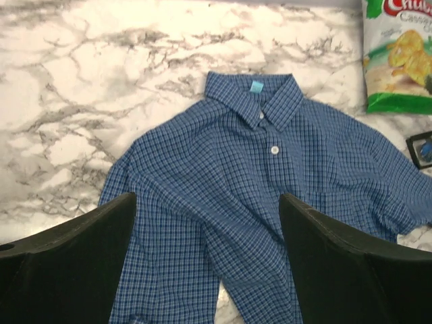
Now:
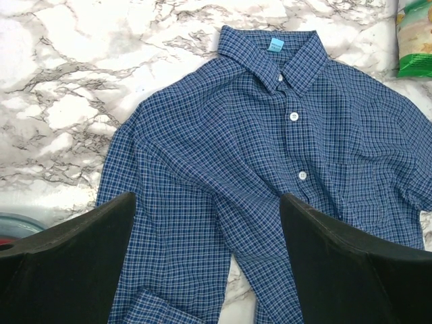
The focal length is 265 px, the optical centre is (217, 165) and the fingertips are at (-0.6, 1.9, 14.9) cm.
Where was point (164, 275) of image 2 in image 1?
[155, 302]
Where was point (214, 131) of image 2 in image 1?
[202, 164]
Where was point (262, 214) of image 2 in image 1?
[247, 241]
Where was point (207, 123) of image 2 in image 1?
[195, 157]
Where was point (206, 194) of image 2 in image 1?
[195, 223]
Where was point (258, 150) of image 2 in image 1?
[242, 181]
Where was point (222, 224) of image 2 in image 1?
[210, 251]
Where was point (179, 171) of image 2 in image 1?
[169, 202]
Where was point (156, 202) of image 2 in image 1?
[148, 232]
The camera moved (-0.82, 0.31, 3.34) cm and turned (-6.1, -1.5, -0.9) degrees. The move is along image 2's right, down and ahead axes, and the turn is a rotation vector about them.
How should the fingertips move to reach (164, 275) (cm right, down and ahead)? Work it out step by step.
In image 1: (155, 302)
Lens distortion: small
With the camera's turn undone = (155, 302) rotated by (6.1, 1.5, 0.9) degrees = (163, 266)
Disparity in y = 266 - 275 = -9 px, too small to triangulate
Estimated depth ≈ 32.6 cm
Right of the camera = (x - centre x) × depth / focal length = (164 - 217) × 32.6 / 265 = -6.5 cm
Down from the camera = (y - centre y) × depth / focal length = (275 - 165) × 32.6 / 265 = 13.5 cm
Offset = (right, down, depth) - fingertips = (-6.5, 13.5, 32.6) - (-0.6, 1.9, 14.9) = (-5.9, 11.6, 17.7) cm
If I closed now, would that point be between the fingertips? no
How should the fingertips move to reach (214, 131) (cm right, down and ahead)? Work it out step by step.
In image 1: (202, 164)
Lens distortion: small
With the camera's turn undone = (202, 164) rotated by (6.1, 1.5, 0.9) degrees = (209, 136)
Disparity in x = 209 - 214 = -5 px, too small to triangulate
Estimated depth ≈ 35.6 cm
Right of the camera = (x - centre x) × depth / focal length = (214 - 217) × 35.6 / 265 = -0.4 cm
Down from the camera = (y - centre y) × depth / focal length = (131 - 165) × 35.6 / 265 = -4.6 cm
Offset = (right, down, depth) - fingertips = (-0.4, -4.6, 35.6) - (-0.6, 1.9, 14.9) = (0.2, -6.5, 20.7) cm
If I closed now, would that point be between the fingertips? no
